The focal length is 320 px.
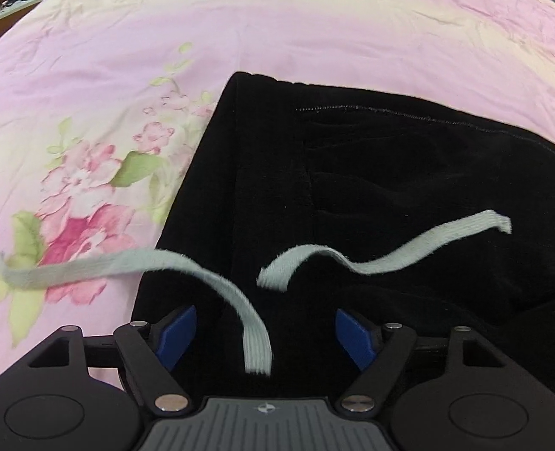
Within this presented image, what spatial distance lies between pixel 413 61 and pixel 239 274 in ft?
1.42

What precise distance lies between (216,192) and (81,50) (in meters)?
0.39

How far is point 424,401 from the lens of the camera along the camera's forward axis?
0.188 ft

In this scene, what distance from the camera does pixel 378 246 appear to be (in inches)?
6.99

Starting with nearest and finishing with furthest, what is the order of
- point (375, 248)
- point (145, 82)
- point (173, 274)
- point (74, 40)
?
point (173, 274), point (375, 248), point (145, 82), point (74, 40)

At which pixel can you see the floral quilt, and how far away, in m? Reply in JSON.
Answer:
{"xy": [86, 92], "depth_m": 0.301}

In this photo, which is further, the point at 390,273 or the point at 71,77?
the point at 71,77

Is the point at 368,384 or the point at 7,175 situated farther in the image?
the point at 7,175

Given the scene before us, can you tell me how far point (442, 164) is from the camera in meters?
0.23

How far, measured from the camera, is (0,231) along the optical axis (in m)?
0.20

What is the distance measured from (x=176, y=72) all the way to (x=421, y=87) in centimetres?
31.2

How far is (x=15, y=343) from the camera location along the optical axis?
156mm

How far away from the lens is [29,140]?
0.833 feet

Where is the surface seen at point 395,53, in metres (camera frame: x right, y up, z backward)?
(0.181, 0.262, -0.410)

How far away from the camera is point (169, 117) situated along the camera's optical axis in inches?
10.62

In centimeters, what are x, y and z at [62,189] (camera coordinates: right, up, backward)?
(-18.4, 3.2, -22.8)

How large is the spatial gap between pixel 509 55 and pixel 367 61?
18.85 inches

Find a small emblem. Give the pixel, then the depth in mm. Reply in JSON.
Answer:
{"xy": [264, 408], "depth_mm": 59}

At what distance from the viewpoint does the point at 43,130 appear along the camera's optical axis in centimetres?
26.3
